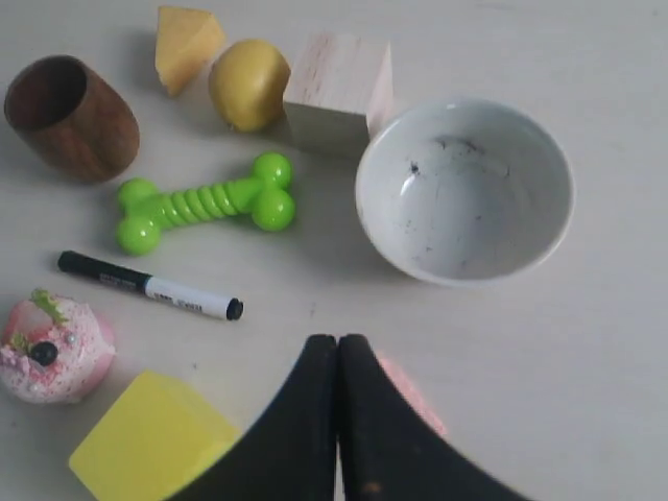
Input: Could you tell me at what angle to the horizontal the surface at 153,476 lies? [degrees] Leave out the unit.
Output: 1
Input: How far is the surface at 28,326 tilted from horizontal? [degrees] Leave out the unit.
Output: 11
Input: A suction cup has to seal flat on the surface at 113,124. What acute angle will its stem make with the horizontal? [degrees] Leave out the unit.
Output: 4
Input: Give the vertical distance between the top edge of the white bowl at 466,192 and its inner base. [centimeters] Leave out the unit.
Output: 4.8
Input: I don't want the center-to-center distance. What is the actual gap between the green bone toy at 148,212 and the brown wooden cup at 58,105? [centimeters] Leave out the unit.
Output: 2.5
